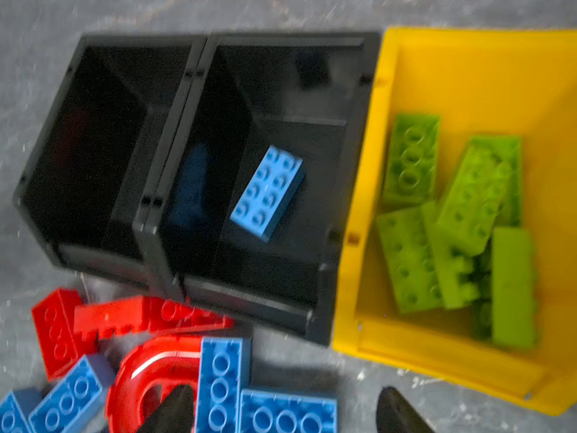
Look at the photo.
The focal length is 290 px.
<question>Which direction word would guide someone correctly about where the lime-green brick at column 505, row 145 is relative to the lime green lego at column 413, row 141, left or right?</question>
<answer>right</answer>
<question>If something is placed just right of the lime-green brick at column 505, row 145 in the picture, is it on the side of the lime-green brick at column 505, row 145 that faces the lime green lego at column 413, row 141?</question>
<answer>no</answer>
